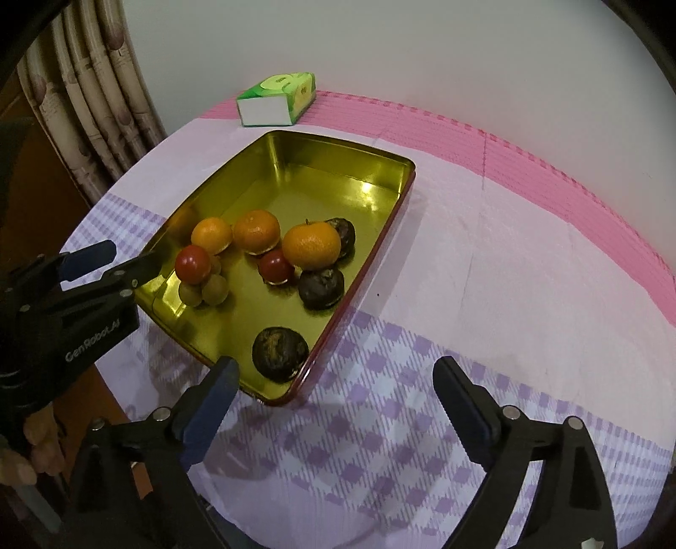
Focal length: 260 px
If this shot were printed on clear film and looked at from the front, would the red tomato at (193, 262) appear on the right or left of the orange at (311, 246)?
left
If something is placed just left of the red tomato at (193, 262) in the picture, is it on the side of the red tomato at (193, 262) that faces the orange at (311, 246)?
no
